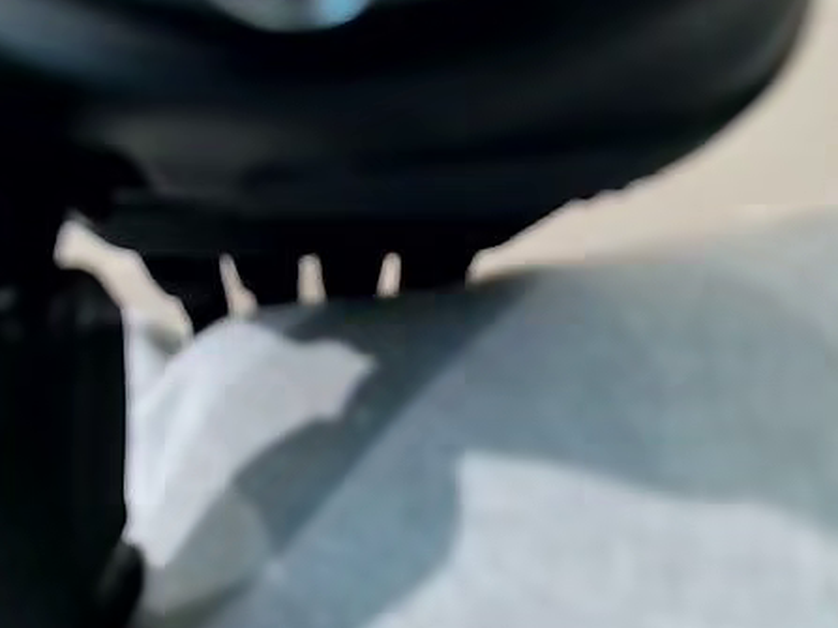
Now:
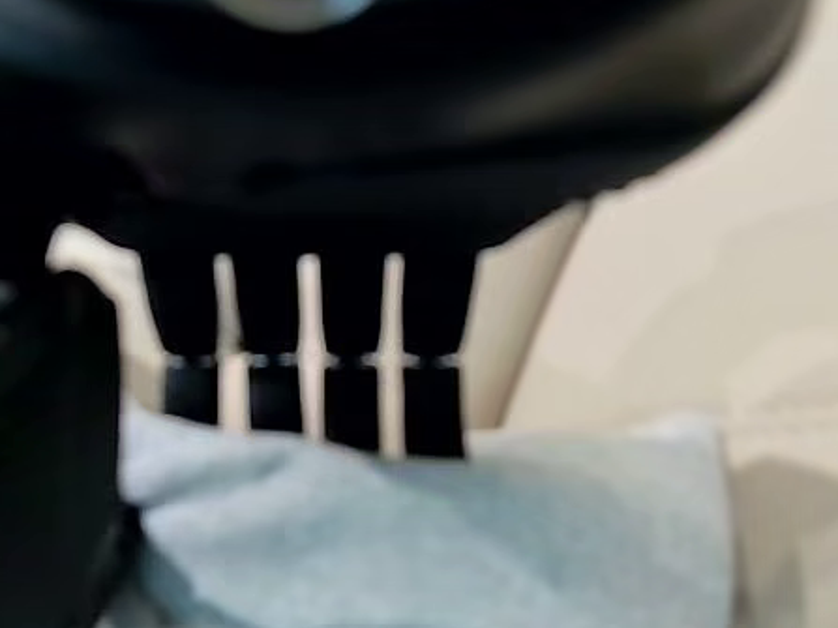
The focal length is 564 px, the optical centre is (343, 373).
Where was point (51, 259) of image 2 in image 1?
on the gripper
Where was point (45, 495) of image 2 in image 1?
on the gripper
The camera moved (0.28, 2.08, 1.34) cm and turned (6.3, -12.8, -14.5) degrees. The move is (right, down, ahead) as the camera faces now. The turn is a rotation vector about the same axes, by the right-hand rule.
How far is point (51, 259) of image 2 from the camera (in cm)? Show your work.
Match in image 1: it moves with the camera, so can't triangulate
Depth by eye ≈ 7.0 cm
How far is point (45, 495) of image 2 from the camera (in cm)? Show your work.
Match in image 1: it moves with the camera, so can't triangulate
Depth by eye ≈ 7.4 cm
